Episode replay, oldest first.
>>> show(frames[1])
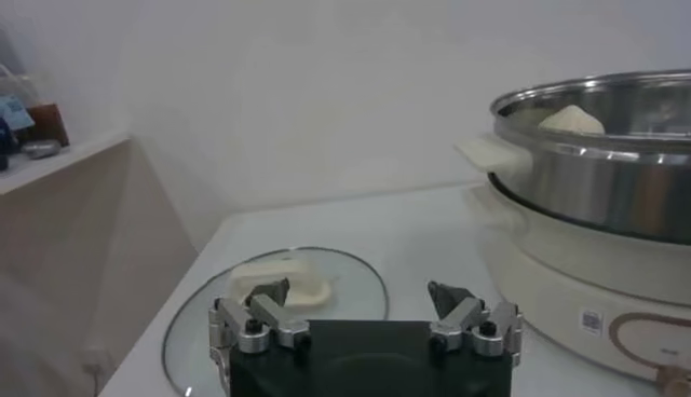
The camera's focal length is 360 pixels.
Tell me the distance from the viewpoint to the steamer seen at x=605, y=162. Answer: 0.249 m
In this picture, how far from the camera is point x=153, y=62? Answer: 0.677 m
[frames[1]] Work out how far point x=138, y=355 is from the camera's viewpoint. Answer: 0.440 m
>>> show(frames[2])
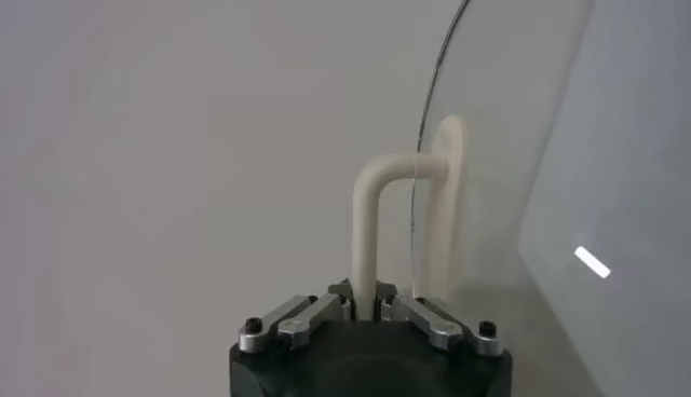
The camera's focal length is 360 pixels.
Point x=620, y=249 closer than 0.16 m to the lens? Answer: no
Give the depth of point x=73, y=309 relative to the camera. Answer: 0.736 m
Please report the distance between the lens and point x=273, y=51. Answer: 0.504 m
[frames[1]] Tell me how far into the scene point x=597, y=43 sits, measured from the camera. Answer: 0.609 m
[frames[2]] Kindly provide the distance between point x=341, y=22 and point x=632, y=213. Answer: 0.422 m
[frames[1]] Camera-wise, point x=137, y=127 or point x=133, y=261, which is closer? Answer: point x=137, y=127
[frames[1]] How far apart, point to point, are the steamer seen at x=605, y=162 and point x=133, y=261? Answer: 0.970 m
